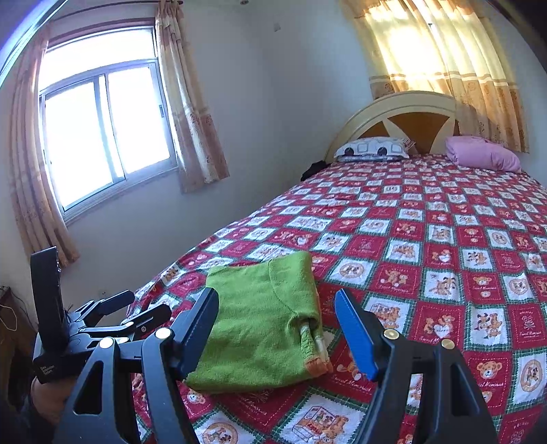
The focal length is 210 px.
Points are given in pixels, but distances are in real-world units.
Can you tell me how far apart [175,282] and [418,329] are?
1.819ft

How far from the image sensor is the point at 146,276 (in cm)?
119.5

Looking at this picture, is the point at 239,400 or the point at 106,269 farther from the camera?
the point at 106,269

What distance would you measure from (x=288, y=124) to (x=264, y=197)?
0.879 meters

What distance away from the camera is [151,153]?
4.198 feet

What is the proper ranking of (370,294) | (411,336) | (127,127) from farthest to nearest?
(127,127)
(370,294)
(411,336)

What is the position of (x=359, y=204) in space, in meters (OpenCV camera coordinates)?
(0.298, -0.064, 0.696)

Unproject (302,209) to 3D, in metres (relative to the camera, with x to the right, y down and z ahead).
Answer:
(0.108, -0.048, 0.793)

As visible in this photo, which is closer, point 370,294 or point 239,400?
point 239,400

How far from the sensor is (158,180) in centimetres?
126.5

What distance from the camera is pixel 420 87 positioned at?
1.156 metres

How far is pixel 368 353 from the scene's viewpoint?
2.59 inches

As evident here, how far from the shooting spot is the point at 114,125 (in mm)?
1031

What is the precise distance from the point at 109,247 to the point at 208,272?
1.004 m

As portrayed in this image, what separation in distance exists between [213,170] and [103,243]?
0.890 m

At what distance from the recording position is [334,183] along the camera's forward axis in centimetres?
104.2

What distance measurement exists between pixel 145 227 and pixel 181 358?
139.2cm

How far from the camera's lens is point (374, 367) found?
0.058 m

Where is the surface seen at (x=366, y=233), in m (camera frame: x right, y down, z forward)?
(0.238, 0.027, 0.505)

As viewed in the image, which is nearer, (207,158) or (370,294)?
(370,294)

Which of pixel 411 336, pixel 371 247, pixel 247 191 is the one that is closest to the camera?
pixel 411 336

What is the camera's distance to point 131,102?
43.27 inches

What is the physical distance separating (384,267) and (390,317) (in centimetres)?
13.0
